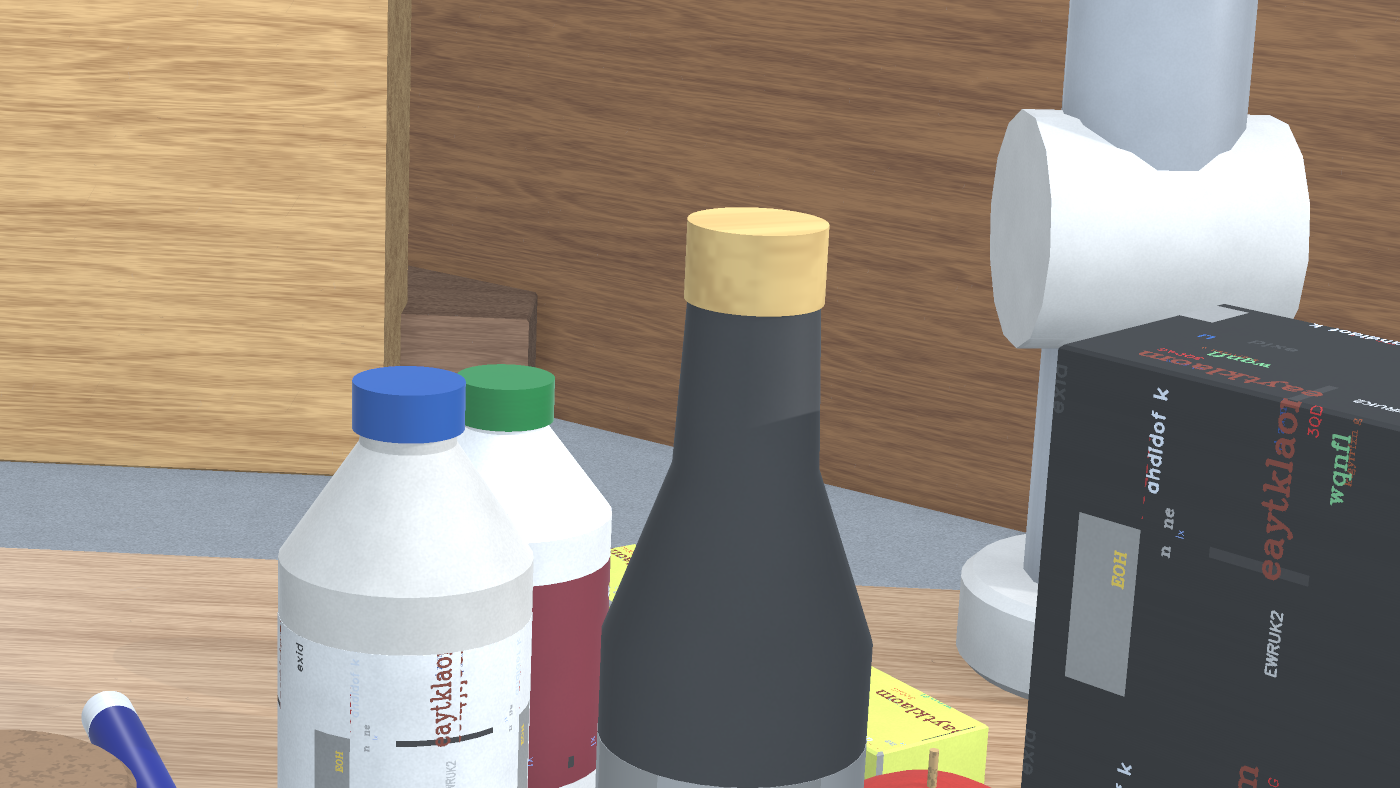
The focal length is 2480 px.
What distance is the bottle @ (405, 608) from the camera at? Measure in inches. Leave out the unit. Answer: 25.2
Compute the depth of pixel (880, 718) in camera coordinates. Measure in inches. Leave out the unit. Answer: 30.2
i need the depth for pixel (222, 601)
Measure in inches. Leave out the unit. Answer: 37.3
